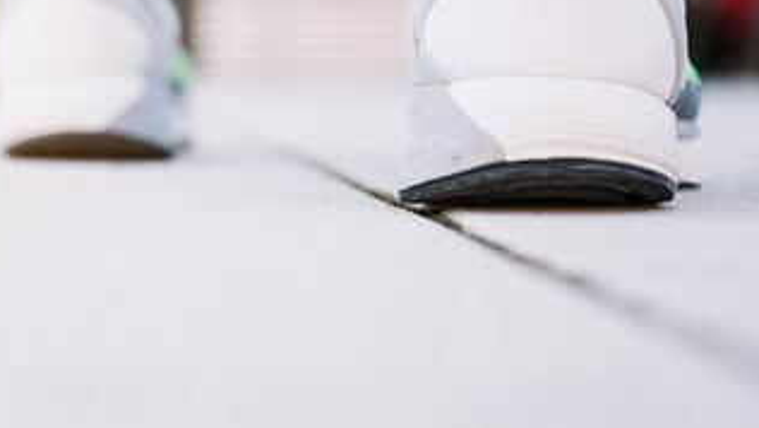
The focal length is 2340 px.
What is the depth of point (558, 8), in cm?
67.2
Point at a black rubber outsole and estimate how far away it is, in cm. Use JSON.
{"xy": [546, 186], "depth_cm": 65.7}
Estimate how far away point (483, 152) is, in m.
0.660
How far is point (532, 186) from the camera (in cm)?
65.8
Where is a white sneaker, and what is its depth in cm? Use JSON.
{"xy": [544, 42], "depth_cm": 67.0}
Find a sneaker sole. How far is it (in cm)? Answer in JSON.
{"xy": [539, 143], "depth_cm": 65.6}
